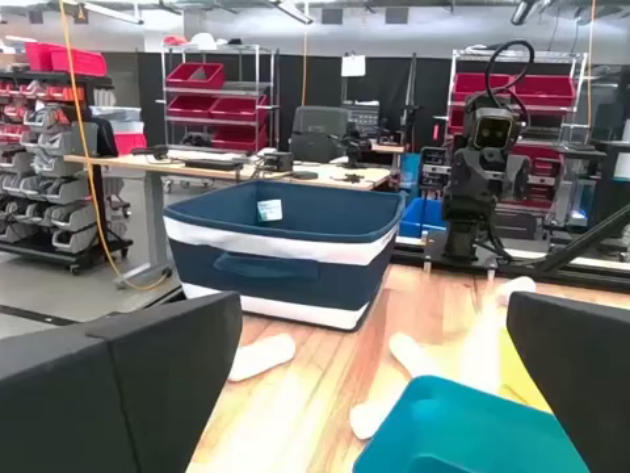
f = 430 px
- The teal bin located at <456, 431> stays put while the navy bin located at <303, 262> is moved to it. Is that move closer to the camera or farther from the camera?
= closer
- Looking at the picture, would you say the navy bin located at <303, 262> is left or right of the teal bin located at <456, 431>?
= left
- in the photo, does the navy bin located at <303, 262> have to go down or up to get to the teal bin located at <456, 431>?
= down
